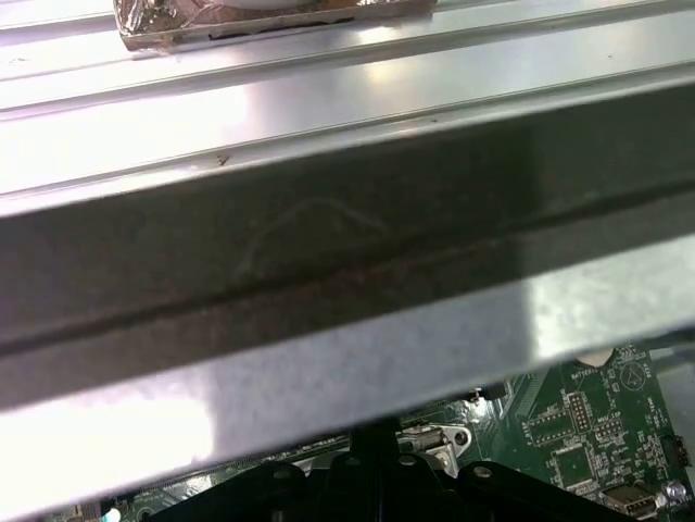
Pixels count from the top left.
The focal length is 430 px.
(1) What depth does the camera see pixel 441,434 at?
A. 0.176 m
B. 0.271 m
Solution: A
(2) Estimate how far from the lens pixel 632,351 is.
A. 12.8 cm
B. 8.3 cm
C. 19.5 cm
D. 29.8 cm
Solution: C
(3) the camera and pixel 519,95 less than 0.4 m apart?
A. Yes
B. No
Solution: A
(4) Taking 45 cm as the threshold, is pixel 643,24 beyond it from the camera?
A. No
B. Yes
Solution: A
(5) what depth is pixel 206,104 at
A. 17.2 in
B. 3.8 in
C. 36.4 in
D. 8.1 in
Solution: D
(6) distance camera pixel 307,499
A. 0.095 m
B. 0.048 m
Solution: A
